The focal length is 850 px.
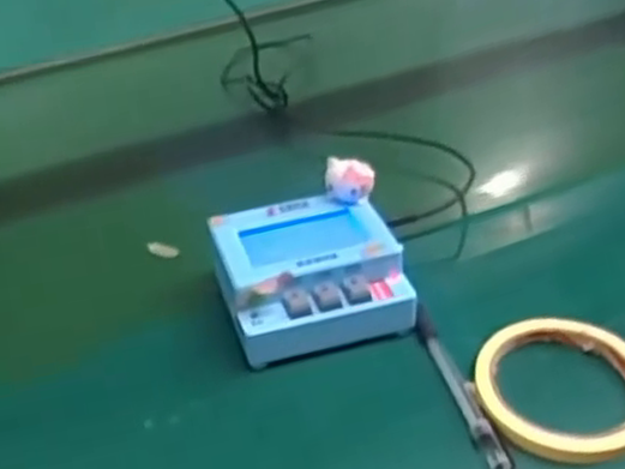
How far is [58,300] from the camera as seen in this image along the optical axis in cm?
55.1

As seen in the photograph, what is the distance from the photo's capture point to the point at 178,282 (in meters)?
0.555

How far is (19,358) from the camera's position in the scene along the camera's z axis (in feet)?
1.662

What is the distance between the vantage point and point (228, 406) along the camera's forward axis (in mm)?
458

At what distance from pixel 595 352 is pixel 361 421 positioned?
142mm

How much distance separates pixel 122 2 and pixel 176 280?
539 mm

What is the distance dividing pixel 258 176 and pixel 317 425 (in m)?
0.274

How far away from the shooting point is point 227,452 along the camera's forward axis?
0.432 meters

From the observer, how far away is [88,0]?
99.3 cm

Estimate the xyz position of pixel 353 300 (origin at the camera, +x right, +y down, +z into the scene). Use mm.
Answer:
(22, 39, 482)

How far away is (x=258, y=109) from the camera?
76.5 cm

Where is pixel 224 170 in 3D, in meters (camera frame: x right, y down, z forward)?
(-0.072, -0.049, 0.686)

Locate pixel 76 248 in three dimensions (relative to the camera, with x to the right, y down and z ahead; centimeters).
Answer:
(-17.1, 1.2, 60.3)

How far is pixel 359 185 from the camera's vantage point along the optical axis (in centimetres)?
52.7

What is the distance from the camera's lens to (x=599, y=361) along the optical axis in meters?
0.482

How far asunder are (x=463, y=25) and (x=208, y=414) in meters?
0.694
